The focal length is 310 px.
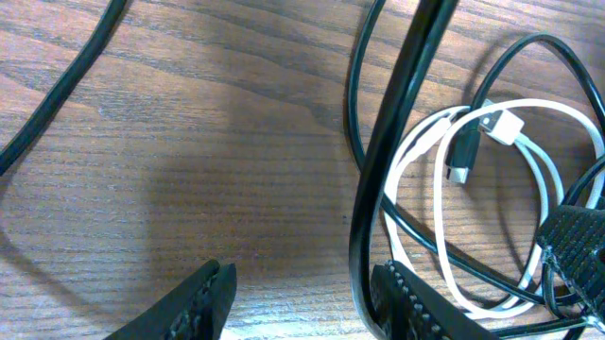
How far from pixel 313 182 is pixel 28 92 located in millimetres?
107

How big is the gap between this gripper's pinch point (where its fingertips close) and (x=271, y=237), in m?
0.031

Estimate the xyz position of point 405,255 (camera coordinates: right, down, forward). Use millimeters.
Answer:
(45, 38, 137)

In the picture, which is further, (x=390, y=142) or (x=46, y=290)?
(x=46, y=290)

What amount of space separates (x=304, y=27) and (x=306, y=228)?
87 millimetres

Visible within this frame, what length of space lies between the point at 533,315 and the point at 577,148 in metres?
0.096

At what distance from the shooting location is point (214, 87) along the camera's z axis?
122mm

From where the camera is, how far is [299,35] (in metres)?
0.134

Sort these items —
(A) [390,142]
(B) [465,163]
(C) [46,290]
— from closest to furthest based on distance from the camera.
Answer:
(A) [390,142] → (C) [46,290] → (B) [465,163]

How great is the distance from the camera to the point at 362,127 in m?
0.138

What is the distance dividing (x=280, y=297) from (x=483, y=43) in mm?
162

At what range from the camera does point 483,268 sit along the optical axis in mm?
149

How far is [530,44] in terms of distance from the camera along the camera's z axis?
170 mm

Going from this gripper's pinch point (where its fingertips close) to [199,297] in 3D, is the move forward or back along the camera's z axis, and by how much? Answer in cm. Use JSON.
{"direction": "back", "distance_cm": 1.8}

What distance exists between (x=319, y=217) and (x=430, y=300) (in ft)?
0.208

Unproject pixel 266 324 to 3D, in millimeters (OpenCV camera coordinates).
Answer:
(-15, 60, 119)

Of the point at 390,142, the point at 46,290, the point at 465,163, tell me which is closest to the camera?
the point at 390,142

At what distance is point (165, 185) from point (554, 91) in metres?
0.208

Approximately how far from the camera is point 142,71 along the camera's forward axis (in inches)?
4.55

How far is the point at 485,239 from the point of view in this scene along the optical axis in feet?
0.494

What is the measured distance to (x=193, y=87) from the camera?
0.120 m

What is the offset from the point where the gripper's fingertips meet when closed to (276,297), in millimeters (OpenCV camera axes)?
(-10, 16, 26)

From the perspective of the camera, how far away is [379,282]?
0.098 m

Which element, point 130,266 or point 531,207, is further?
point 531,207

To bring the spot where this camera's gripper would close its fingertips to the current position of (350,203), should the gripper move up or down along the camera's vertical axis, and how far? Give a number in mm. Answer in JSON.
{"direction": "up", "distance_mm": 19}

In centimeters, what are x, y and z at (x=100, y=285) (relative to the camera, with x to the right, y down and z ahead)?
(-7.1, 4.0, 10.6)

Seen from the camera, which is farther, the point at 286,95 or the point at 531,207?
the point at 531,207
